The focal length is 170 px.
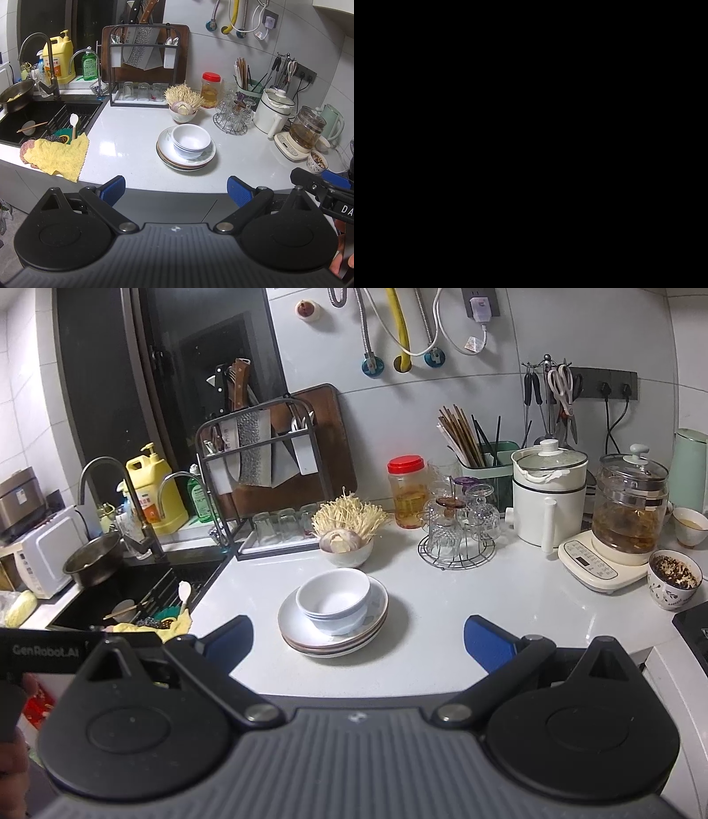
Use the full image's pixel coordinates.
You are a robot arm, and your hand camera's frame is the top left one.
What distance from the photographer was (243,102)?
2.302ft

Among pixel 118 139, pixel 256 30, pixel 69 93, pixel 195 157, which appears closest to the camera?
pixel 195 157

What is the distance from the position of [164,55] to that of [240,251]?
70.5cm

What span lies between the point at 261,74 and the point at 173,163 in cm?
75.4

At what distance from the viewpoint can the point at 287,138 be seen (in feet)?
2.236

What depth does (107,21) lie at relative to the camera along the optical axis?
737mm

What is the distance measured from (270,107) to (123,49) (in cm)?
69.0

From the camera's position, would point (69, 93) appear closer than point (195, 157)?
No

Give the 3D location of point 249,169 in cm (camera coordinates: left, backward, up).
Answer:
(-26.1, -54.9, -10.8)

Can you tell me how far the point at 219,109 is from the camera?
840 millimetres

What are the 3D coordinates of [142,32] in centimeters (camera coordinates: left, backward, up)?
(13.5, -55.0, 42.2)

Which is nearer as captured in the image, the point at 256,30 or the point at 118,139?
the point at 118,139

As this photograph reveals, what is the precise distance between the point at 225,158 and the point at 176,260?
56.4 centimetres

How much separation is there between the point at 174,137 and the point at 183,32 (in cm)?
52.0

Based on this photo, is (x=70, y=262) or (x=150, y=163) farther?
(x=150, y=163)

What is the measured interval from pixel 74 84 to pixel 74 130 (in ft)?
1.219

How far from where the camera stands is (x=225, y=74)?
0.830 metres

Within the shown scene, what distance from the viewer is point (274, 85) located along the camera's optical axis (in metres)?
0.783

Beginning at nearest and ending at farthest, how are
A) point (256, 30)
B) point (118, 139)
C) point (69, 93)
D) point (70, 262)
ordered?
point (70, 262), point (118, 139), point (256, 30), point (69, 93)

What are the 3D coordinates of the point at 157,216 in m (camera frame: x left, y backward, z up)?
(0.064, -0.524, -0.265)

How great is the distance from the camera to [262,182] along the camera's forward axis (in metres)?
0.508

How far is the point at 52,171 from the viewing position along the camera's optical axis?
404 millimetres

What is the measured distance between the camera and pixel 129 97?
798mm
